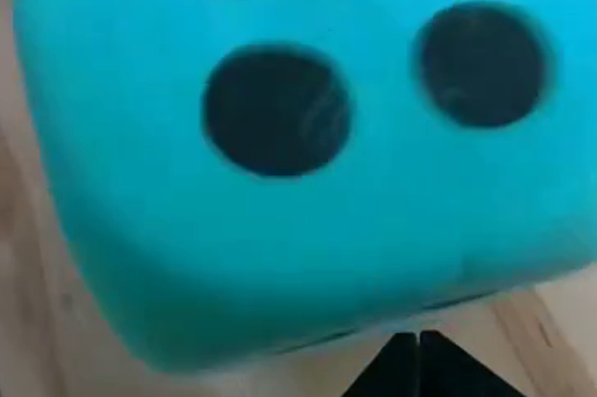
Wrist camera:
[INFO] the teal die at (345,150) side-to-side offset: 1.4 centimetres left
